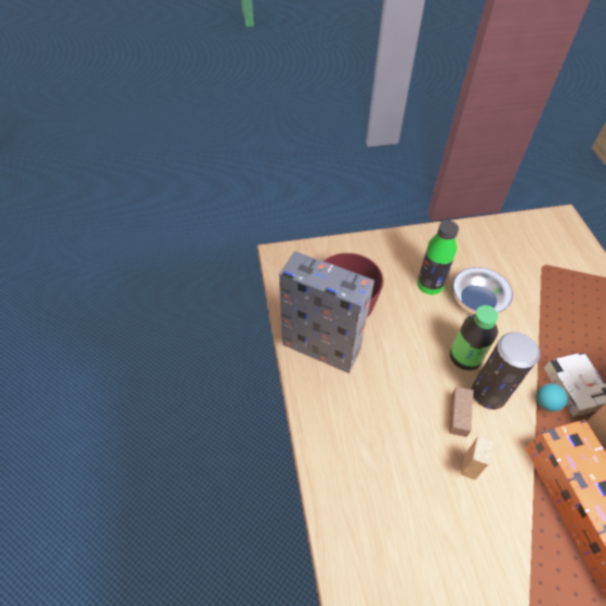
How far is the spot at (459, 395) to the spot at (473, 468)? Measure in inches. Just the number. 4
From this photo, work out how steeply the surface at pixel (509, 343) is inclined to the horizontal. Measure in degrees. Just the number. 1
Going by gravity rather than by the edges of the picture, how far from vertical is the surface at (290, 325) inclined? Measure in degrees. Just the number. 0
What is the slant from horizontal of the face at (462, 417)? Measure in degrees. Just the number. 0
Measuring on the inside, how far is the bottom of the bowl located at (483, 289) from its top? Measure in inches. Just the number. 1
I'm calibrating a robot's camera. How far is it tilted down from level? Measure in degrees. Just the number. 54
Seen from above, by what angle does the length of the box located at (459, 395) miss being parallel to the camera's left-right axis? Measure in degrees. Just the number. 77
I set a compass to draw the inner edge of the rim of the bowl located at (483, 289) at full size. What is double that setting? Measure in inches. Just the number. 4
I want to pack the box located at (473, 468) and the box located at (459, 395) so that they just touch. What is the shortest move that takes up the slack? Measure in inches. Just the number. 1
